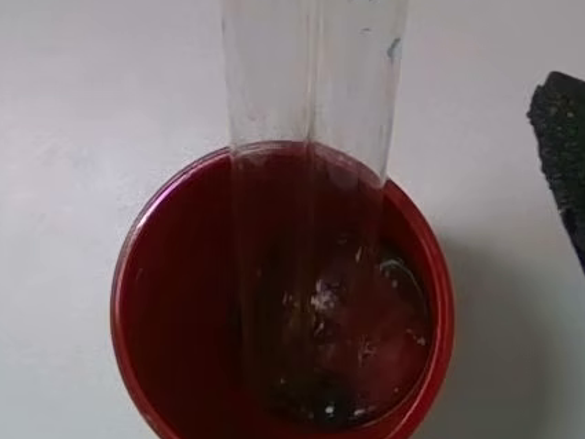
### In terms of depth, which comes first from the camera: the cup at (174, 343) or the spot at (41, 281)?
The cup at (174, 343).

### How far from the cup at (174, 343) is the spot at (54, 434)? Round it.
Best guess: 10 centimetres.

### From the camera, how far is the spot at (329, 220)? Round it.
It's about 23 centimetres away.

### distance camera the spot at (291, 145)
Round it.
Around 21 centimetres.

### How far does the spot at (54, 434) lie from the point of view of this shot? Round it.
32 centimetres or so.

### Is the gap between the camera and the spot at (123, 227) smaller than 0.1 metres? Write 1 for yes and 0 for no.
0

